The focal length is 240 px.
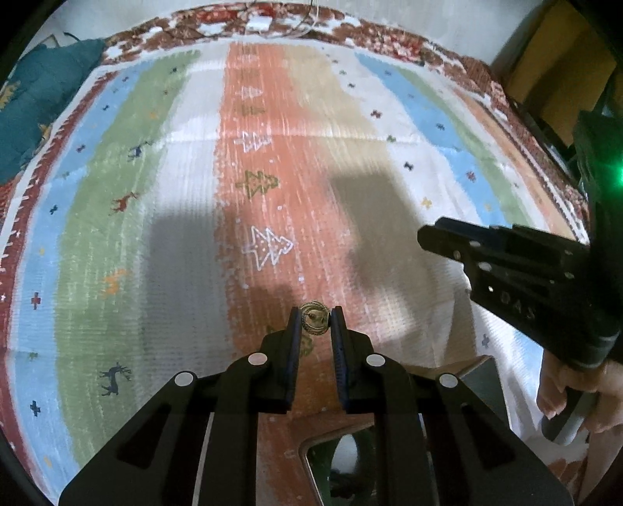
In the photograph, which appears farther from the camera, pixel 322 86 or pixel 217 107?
pixel 322 86

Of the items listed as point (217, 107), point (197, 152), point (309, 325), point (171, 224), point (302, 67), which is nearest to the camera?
point (309, 325)

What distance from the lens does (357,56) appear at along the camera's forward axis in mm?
457

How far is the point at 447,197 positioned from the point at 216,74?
0.425 meters

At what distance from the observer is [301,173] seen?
0.237 m

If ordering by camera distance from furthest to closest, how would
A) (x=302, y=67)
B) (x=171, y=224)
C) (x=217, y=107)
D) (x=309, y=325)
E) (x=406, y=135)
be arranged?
1. (x=302, y=67)
2. (x=406, y=135)
3. (x=217, y=107)
4. (x=171, y=224)
5. (x=309, y=325)

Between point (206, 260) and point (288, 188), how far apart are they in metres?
0.104

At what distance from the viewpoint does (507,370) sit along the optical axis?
18.4 cm

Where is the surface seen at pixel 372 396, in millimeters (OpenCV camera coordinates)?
(18, 44, 65)

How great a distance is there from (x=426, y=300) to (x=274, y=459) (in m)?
0.187

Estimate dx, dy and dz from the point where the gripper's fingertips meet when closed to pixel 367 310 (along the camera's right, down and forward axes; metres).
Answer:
(0.043, 0.009, 0.061)

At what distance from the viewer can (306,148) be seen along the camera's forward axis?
0.255 metres

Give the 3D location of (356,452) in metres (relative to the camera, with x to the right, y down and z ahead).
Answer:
(0.031, 0.148, 0.135)

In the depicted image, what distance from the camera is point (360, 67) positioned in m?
0.420

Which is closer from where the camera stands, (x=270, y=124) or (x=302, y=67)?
(x=270, y=124)

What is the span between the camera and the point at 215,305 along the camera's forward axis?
0.542 feet

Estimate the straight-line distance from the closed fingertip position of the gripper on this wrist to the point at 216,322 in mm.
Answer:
79

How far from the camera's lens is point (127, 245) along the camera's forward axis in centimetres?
16.3

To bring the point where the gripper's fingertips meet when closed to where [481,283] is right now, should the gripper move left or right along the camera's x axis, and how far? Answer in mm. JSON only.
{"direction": "right", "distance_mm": 76}

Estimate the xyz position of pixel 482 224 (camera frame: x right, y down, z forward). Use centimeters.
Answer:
(23.3, -4.6, 27.4)

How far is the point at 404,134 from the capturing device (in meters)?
0.317

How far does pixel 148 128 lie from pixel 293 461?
39.1 centimetres

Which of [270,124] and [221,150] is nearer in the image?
[221,150]

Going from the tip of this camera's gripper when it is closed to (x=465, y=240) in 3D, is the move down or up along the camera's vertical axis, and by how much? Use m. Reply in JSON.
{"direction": "up", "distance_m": 0.045}

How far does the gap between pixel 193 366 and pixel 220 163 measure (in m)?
0.192

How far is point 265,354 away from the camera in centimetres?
7.9

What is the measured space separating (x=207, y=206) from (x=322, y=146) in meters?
0.151
